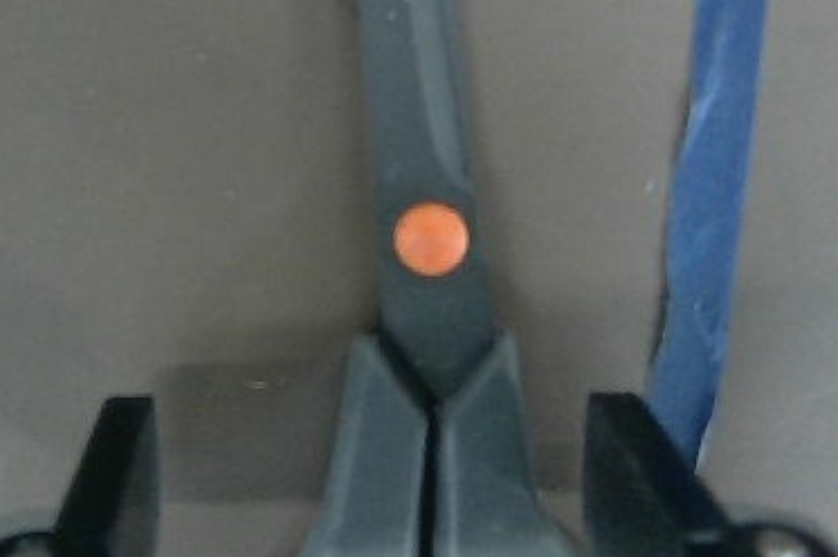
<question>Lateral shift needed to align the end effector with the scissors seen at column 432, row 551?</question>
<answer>0.3 inches to the right</answer>
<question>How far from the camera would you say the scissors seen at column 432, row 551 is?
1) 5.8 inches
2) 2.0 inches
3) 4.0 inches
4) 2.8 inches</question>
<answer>1) 5.8 inches</answer>
